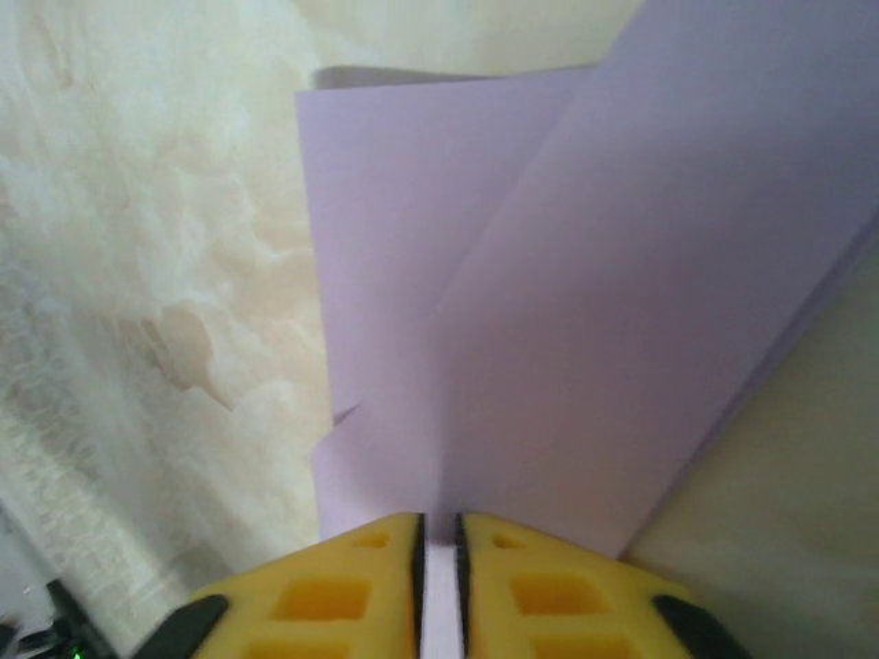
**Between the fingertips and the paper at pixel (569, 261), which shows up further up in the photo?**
the paper at pixel (569, 261)

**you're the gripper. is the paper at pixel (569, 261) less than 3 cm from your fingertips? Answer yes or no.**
no

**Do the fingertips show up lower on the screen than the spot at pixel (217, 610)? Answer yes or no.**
no

